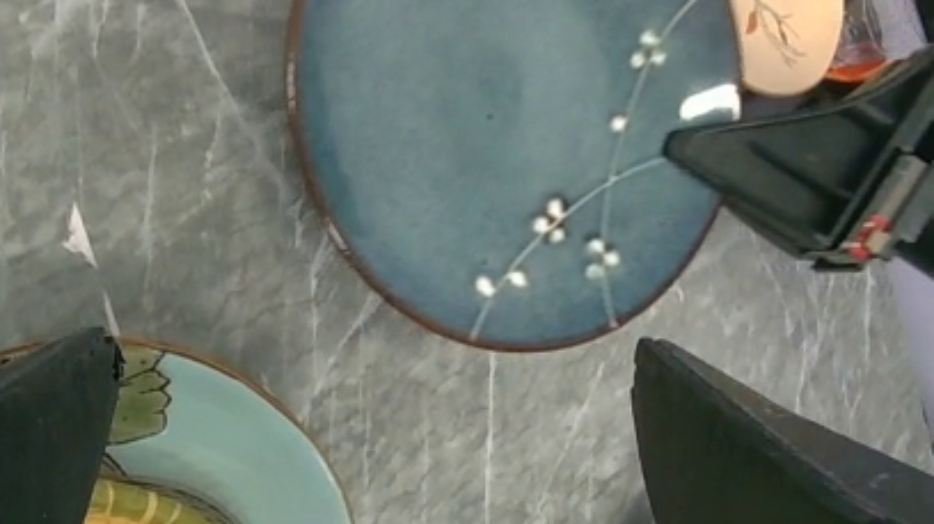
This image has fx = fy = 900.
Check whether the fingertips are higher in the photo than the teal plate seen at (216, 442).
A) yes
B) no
A
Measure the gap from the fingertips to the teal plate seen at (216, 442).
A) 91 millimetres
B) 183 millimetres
B
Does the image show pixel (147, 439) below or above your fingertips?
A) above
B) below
B
